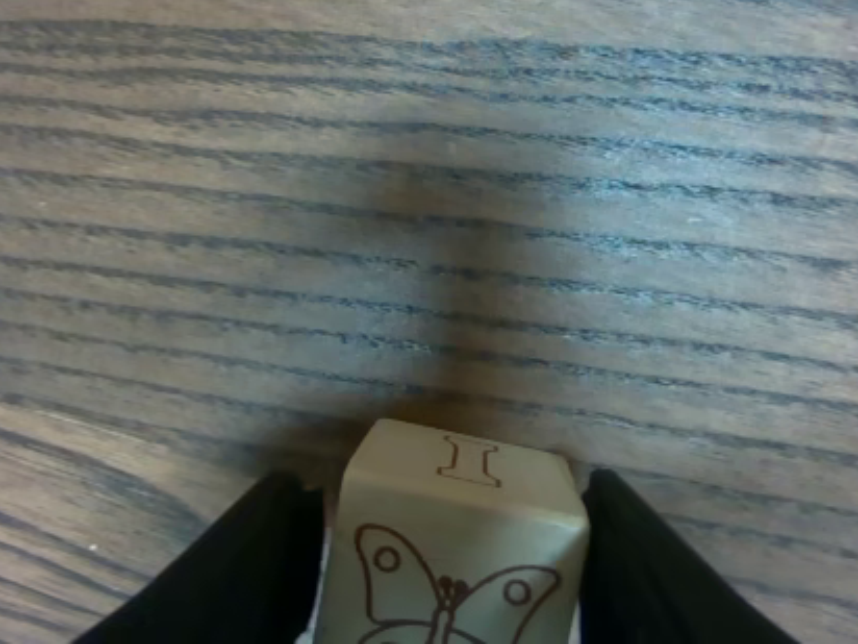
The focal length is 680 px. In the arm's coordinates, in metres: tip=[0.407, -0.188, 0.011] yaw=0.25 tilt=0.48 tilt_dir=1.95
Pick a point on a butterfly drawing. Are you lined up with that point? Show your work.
Butterfly drawing: at (430, 609)
Spot straight below the gripper: (417, 510)
Offset right in the picture ≈ 0.003 m
Offset up in the picture ≈ -0.006 m
Picture right, in the arm's axes = (cos(yaw), sin(yaw)) = (cos(0.25), sin(0.25)) = (0.969, 0.247)
Picture up, in the arm's axes = (-sin(yaw), cos(yaw)) = (-0.247, 0.969)
Move = offset right * picture right + offset up * picture up = 0.003 * (0.969, 0.247) + (-0.006) * (-0.247, 0.969) = (0.004, -0.005) m
Goal = tip + move = (0.407, -0.188) + (0.004, -0.005) = (0.411, -0.193) m
Distance to move = sqrt(0.004^2 + (-0.005)^2) = 0.006 m
Lined up (within 0.02 m)? 0.006 < 0.02, so yes
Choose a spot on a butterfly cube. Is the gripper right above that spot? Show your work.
Butterfly cube: at (461, 526)
Spot straight below the gripper: (417, 510)
Offset right in the picture ≈ 0.006 m
Offset up in the picture ≈ 0.004 m
Picture right, in the arm's axes = (cos(yaw), sin(yaw)) = (cos(0.25), sin(0.25)) = (0.969, 0.247)
Picture up, in the arm's axes = (-sin(yaw), cos(yaw)) = (-0.247, 0.969)
Move = offset right * picture right + offset up * picture up = 0.006 * (0.969, 0.247) + 0.004 * (-0.247, 0.969) = (0.005, 0.005) m
Goal = tip + move = (0.407, -0.188) + (0.005, 0.005) = (0.412, -0.183) m
Distance to move = sqrt(0.005^2 + 0.005^2) = 0.007 m
Lined up (within 0.02 m)? 0.007 < 0.02, so yes
